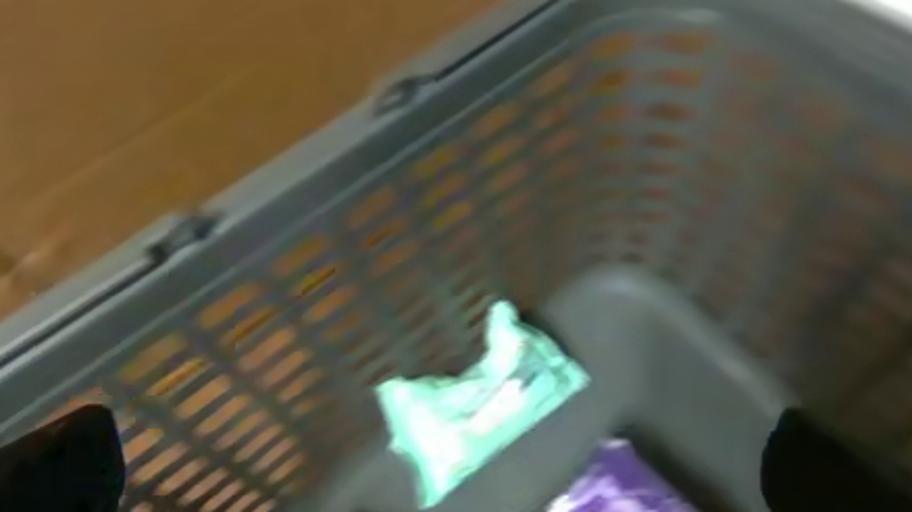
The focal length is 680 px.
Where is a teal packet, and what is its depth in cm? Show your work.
Location: (477, 396)
Edge pixels: (397, 452), (544, 336)
Apparent span = sqrt((544 - 397)^2 + (452 - 336)^2) = 187 px
True span ≈ 11.5 cm
Distance from the camera = focal length * true span / apparent span = 680 * 11.5 / 187 = 41.8 cm
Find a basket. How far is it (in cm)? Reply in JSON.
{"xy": [290, 246], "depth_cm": 27.8}
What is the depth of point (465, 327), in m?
0.414
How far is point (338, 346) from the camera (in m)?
0.344
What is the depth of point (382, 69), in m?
0.420
